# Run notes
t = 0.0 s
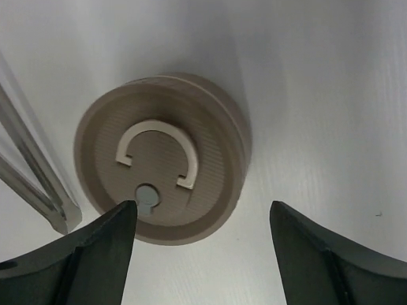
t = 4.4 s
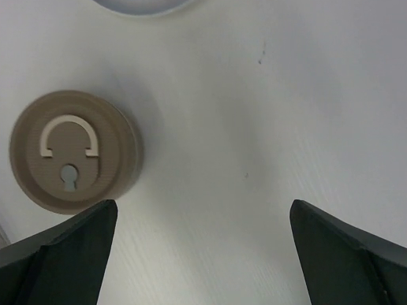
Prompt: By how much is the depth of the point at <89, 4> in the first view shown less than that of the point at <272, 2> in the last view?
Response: 8.8 cm

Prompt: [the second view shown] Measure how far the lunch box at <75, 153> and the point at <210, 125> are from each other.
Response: 13.9 cm

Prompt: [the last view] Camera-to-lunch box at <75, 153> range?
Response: 28.2 cm

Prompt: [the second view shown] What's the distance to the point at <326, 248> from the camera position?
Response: 10.6 cm

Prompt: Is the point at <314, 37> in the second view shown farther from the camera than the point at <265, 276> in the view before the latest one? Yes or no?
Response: yes

